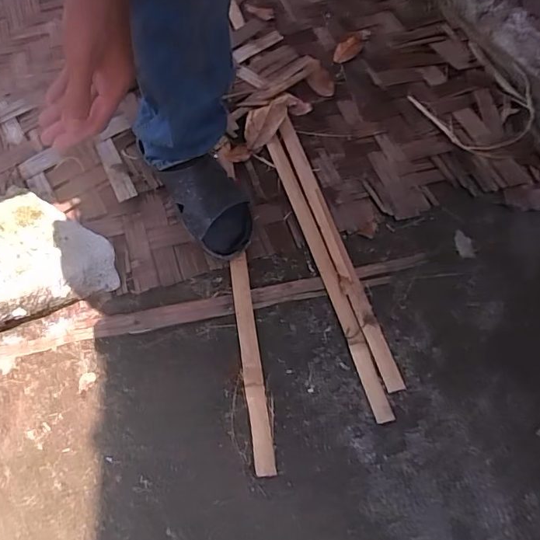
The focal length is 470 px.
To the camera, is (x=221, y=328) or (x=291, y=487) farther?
(x=221, y=328)

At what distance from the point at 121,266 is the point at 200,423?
0.24 m

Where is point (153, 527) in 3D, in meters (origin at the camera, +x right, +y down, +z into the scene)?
(-0.141, 0.297, 0.547)

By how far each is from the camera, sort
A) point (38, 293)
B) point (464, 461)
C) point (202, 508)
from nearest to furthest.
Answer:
point (38, 293) → point (202, 508) → point (464, 461)

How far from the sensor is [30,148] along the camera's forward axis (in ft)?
2.34

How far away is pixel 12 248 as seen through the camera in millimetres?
510

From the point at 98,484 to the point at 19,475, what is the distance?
0.321 feet

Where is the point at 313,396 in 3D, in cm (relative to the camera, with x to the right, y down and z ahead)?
(4.6, 16.3, 65.1)

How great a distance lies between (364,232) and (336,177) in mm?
109

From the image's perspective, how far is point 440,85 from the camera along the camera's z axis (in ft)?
3.17

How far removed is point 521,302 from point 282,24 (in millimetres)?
672

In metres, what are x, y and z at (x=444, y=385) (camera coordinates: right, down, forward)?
(0.213, 0.147, 0.685)

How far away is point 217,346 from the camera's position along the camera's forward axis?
65.2 centimetres

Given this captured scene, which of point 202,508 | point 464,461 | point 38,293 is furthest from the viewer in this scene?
point 464,461

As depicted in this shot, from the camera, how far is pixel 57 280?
52.1 cm

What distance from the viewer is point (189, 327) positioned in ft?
2.16

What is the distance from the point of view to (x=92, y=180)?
0.72 m

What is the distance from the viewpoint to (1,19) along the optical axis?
84.9 centimetres

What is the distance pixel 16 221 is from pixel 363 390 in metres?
0.50

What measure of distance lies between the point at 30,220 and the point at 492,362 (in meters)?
0.65

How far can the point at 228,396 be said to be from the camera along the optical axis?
24.71 inches

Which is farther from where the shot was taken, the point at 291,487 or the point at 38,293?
the point at 291,487
